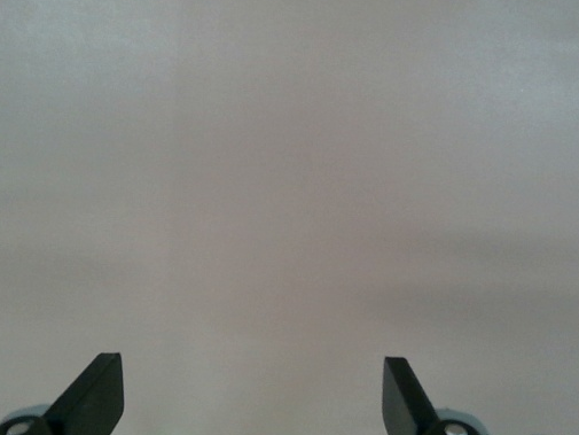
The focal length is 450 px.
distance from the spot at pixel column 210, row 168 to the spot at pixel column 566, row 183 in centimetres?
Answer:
45.4 cm.
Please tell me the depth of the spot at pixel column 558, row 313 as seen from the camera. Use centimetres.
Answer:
60.0 cm.
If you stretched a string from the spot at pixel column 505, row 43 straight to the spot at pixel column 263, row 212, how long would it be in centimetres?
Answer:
35.9 cm.
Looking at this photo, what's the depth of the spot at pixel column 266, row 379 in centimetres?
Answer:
62.5 cm.
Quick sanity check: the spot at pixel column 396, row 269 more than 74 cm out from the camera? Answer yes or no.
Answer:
No.
